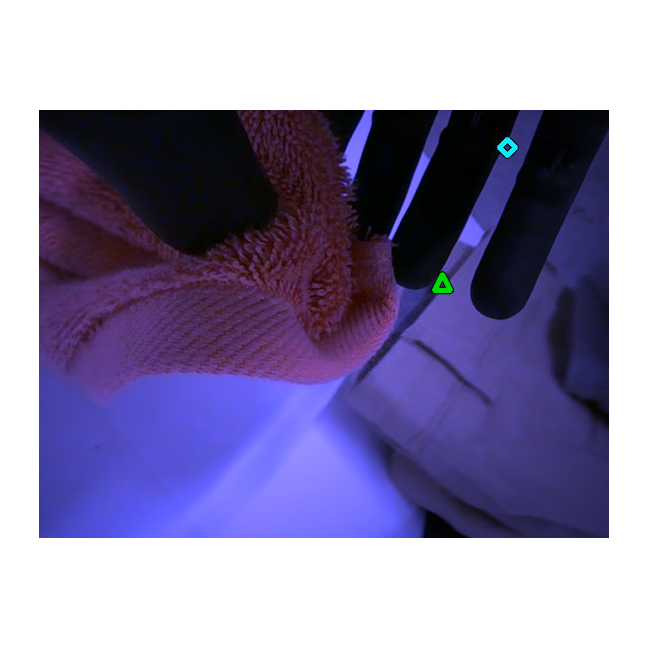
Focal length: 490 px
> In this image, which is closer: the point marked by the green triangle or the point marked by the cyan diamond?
The point marked by the green triangle
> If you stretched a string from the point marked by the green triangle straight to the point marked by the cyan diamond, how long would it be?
34.8 cm
